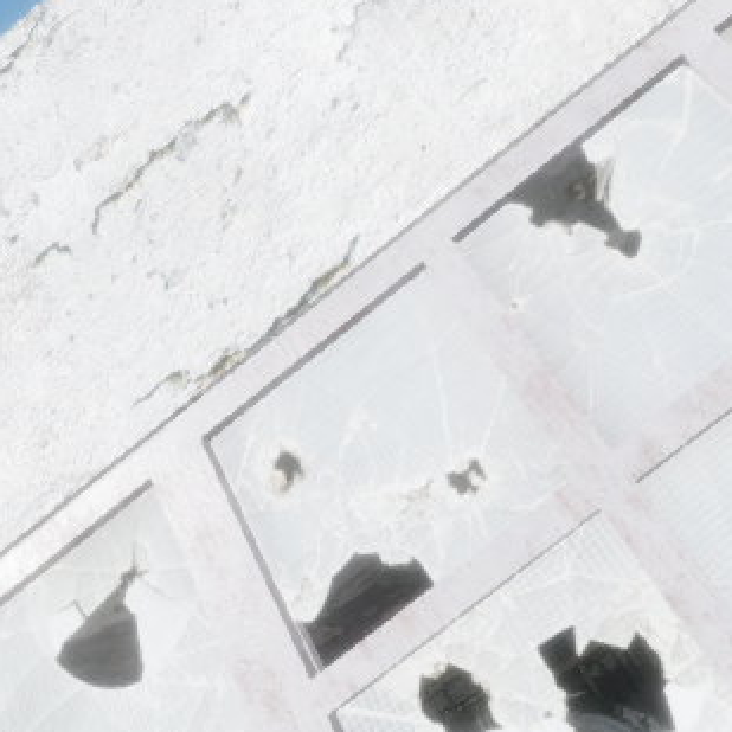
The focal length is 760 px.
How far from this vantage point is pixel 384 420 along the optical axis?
344 inches

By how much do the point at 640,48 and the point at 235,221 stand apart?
1.87 meters

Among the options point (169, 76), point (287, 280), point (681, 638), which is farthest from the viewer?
point (681, 638)

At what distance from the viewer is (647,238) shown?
832 cm

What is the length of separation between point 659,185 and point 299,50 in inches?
206

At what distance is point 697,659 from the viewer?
1785 centimetres

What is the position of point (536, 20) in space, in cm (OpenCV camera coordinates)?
(71, -145, 299)

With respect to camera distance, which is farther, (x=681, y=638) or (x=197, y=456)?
(x=681, y=638)

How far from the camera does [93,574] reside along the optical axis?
8250 millimetres

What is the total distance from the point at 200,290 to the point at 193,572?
116cm

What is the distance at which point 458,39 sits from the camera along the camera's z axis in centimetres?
315

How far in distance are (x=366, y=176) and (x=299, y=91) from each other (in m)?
0.63

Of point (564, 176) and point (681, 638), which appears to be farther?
point (681, 638)

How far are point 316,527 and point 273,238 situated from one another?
24.3ft

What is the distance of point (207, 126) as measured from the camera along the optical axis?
12.1ft

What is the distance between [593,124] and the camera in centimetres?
279

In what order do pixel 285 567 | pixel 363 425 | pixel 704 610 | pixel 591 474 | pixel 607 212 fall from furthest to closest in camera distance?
pixel 285 567 → pixel 363 425 → pixel 607 212 → pixel 591 474 → pixel 704 610

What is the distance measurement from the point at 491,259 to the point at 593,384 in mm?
5071

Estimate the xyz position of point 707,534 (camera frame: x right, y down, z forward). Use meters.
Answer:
(8.68, 4.24, 18.38)

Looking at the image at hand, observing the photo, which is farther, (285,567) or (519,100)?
(285,567)

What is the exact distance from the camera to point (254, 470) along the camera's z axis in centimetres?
816

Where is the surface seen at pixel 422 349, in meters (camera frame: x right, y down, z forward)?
(0.63, -0.20, 7.84)

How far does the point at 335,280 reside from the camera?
10.2 feet
